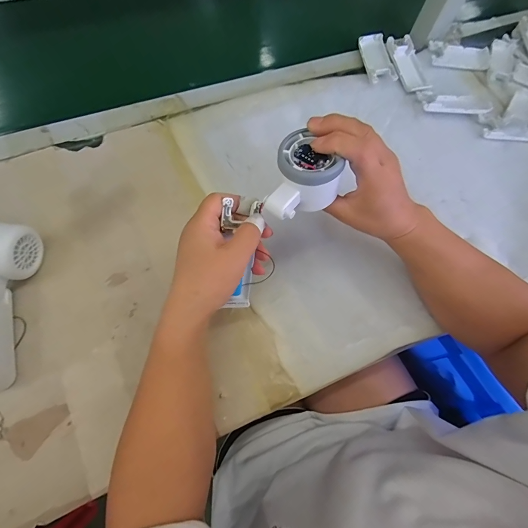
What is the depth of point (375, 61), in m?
0.489
